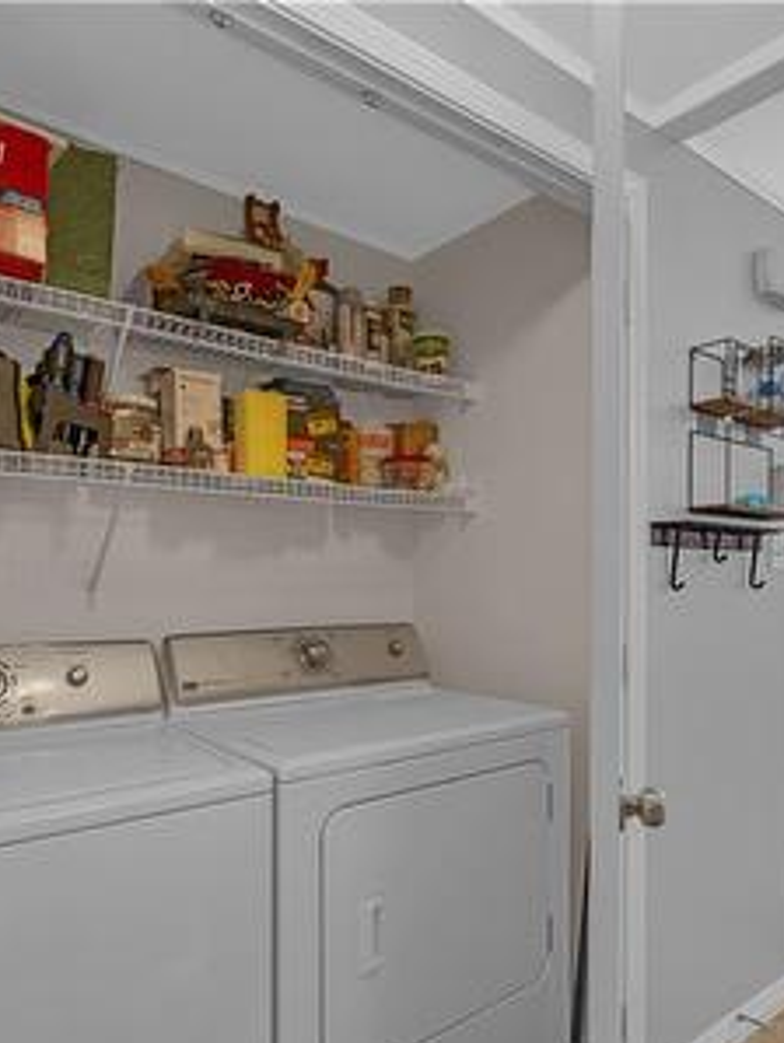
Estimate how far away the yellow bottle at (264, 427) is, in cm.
183.8
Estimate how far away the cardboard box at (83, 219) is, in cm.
157.3
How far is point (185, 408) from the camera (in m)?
1.744
